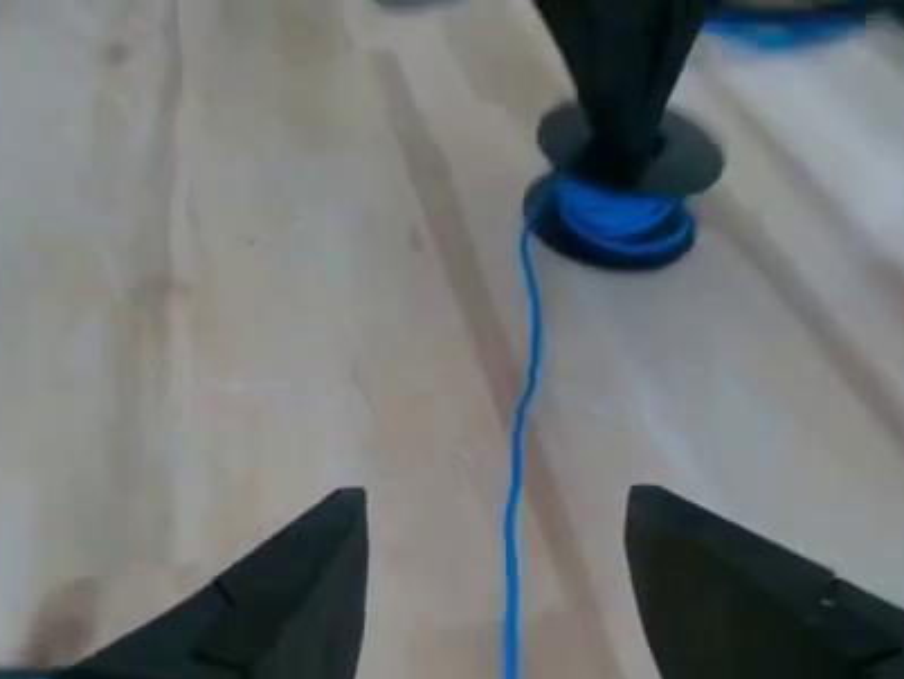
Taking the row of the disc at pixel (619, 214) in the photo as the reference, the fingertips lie below it.
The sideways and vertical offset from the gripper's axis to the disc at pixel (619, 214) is 0.056 m to the right and 0.028 m up.
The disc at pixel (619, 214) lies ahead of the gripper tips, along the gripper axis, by 0.171 m.
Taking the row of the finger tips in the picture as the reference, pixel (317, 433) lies above it.
